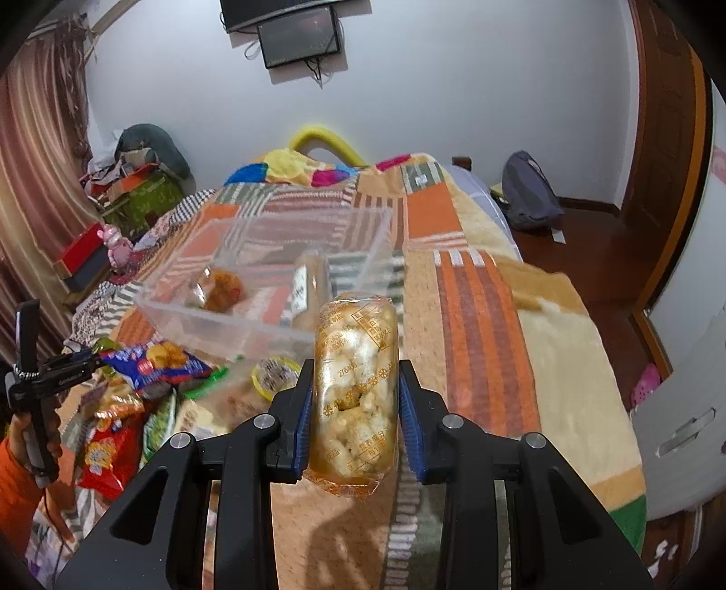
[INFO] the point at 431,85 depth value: 1.07 metres
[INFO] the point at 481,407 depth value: 0.17 metres
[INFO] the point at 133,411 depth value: 0.17 metres
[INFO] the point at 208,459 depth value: 0.06 metres
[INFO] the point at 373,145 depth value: 1.36 metres
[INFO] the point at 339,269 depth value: 0.31 metres
